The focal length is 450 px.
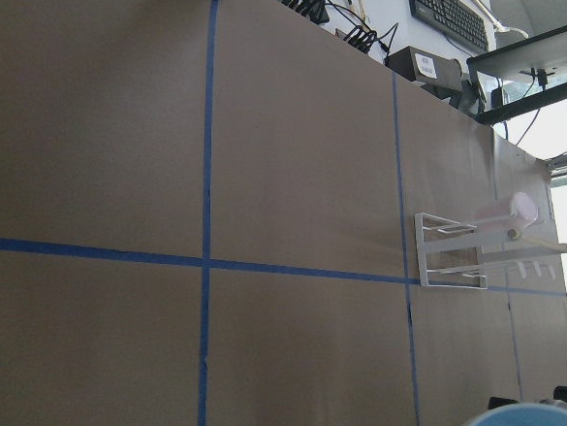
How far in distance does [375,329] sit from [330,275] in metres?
0.123

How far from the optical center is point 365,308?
68.0cm

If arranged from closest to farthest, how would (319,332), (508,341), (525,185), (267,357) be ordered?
(267,357) < (319,332) < (508,341) < (525,185)

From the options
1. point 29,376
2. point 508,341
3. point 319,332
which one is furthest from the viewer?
point 508,341

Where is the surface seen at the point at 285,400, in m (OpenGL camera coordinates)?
(0.002, -0.227, -0.548)

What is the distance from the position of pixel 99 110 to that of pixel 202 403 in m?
0.320

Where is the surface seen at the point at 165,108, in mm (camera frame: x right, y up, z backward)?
(-133, 118, -510)

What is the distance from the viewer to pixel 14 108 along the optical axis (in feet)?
1.336

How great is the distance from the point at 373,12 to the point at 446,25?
1.099ft

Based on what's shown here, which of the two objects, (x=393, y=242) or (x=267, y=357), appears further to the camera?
(x=393, y=242)

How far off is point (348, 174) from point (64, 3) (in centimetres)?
43.7

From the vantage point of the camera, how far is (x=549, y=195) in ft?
4.364

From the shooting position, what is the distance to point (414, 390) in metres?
0.720

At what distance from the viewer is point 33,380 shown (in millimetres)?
380

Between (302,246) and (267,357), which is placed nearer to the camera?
(267,357)

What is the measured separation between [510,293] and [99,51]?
0.968 meters

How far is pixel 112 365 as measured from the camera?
16.69 inches

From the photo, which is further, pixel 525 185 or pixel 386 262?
pixel 525 185

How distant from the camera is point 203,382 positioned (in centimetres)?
48.1

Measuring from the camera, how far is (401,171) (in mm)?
814

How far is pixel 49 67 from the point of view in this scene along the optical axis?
1.423 ft

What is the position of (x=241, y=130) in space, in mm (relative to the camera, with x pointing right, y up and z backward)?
(-53, 106, -578)

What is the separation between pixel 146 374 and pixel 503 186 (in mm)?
981
